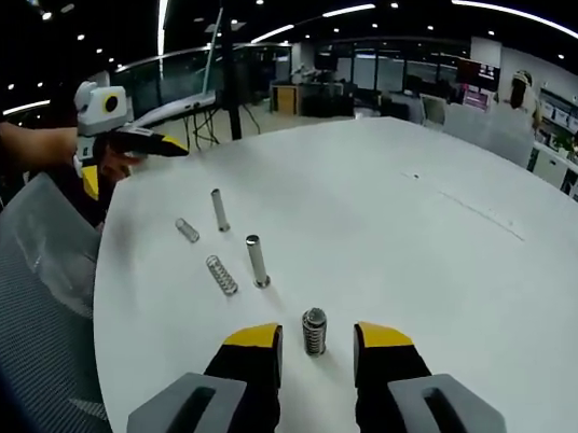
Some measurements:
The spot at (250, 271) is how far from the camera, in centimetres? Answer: approximately 23.8 cm
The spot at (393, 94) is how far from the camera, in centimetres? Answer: approximately 403.1 cm
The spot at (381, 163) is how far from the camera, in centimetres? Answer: approximately 48.5 cm
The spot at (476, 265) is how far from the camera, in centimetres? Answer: approximately 20.9 cm
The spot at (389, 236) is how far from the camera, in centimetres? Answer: approximately 27.1 cm
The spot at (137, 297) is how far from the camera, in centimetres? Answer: approximately 20.7 cm
